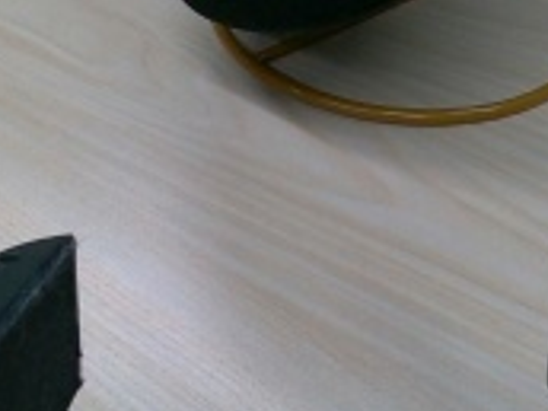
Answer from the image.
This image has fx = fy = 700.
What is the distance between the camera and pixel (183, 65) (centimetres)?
The camera is 26.7 centimeters from pixel (183, 65).
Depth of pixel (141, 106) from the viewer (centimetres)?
24.9 centimeters.
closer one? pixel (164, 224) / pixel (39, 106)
Pixel (164, 224) is closest.
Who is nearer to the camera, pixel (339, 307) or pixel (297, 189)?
The closer one is pixel (339, 307).
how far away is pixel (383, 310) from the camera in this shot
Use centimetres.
Somewhere near 19.1 centimeters.
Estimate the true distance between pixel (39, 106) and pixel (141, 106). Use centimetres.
Best guess: 3.7 centimeters.
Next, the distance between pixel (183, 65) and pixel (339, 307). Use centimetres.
Approximately 12.3 centimeters.
